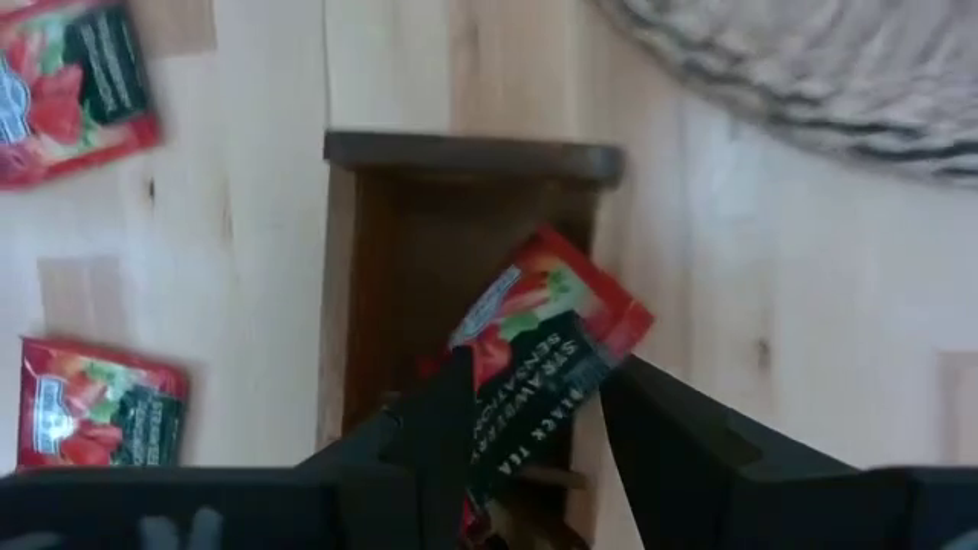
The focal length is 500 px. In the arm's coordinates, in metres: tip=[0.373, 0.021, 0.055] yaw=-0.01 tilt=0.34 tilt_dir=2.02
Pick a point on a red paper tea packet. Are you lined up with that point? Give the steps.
Red paper tea packet: at (103, 397)
Spot straight below the gripper: (535, 364)
Gap right in the image ~ -0.174 m
Gap up in the image ~ -0.034 m
Image right, in the arm's axes = (cos(yaw), sin(yaw)) = (cos(-0.01), sin(-0.01)) = (1.000, -0.010)
Image up, in the arm's axes = (-sin(yaw), cos(yaw)) = (0.010, 1.000)
Move = gap right * image right + gap up * image up = -0.174 * (1.000, -0.010) + (-0.034) * (0.010, 1.000) = (-0.174, -0.032) m
Goal = tip + move = (0.373, 0.021) + (-0.174, -0.032) = (0.199, -0.011) m
Distance to move = sqrt((-0.174)**2 + (-0.032)**2) = 0.177 m
Lined up (within 0.02 m)? 0.177 >= 0.02, so no
